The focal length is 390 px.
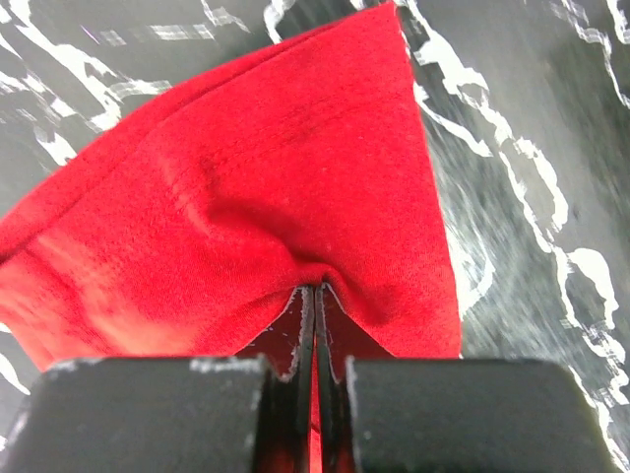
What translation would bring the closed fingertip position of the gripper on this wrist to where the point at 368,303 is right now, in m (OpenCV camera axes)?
(0.020, 0.004, -0.005)

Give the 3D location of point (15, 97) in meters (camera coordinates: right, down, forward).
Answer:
(-0.100, -0.047, 0.125)

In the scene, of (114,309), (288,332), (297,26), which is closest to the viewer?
(288,332)

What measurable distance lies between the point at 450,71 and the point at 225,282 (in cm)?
10.2

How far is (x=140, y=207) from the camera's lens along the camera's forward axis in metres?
0.13

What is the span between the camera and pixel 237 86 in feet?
0.39

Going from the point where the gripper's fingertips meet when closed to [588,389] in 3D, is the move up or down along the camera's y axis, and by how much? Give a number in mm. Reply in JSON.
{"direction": "down", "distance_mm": 48}

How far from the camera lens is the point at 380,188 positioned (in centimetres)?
13.2

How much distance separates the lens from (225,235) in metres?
0.13

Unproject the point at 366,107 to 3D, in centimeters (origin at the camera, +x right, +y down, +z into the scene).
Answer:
(1.5, -4.2, 12.3)

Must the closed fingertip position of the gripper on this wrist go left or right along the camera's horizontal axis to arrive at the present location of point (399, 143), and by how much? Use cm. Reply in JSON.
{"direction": "right", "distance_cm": 2.8}

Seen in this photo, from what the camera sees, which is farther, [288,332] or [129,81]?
[129,81]

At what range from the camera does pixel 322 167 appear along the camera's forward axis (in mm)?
129

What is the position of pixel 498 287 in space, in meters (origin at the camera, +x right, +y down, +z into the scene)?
(0.071, 0.018, 0.152)

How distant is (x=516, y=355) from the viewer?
0.543ft

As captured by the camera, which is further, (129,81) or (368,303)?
(368,303)

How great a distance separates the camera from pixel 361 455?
30mm

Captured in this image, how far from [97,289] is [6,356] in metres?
0.07

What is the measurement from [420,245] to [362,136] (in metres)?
0.04

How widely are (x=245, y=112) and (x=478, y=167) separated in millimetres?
81

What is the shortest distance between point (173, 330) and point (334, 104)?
0.10 m

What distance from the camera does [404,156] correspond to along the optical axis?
0.13 meters

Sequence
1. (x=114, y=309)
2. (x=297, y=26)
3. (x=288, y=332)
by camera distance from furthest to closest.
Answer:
(x=114, y=309) > (x=297, y=26) > (x=288, y=332)

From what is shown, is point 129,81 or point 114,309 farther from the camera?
point 114,309

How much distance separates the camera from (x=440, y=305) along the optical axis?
0.483ft

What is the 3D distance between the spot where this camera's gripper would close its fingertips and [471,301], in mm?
63

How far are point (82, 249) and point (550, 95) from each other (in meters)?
0.17
